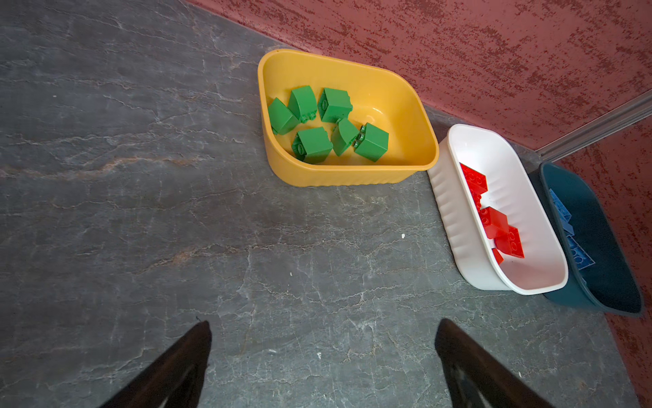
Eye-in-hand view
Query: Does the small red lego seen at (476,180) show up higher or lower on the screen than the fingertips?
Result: The small red lego seen at (476,180) is higher in the picture.
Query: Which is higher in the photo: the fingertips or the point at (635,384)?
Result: The fingertips are higher in the photo.
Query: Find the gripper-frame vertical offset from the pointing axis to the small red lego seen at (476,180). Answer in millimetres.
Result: The up/down offset of the small red lego seen at (476,180) from the tool axis, in the gripper's frame, is 60mm down.
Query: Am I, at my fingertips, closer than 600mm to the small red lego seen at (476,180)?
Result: yes
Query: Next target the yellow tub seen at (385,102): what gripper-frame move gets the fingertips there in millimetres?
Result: Should be 110mm to the right, 55mm up and 352mm forward.
